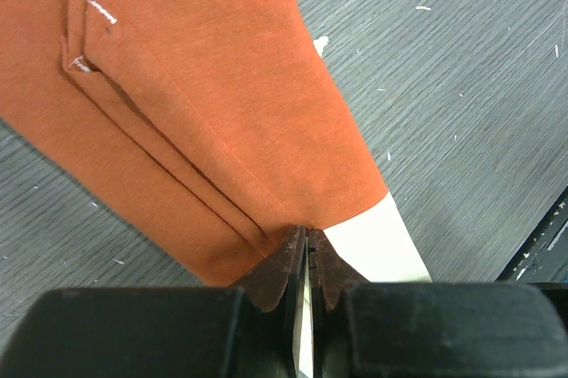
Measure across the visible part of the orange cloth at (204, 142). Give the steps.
Actual span ≈ 12.0 cm
Edge pixels: (30, 142), (363, 142)
Span in pixels = 363 − 30 = 333 px
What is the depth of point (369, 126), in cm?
16.6
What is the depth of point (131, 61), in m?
0.106
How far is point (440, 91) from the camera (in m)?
0.185
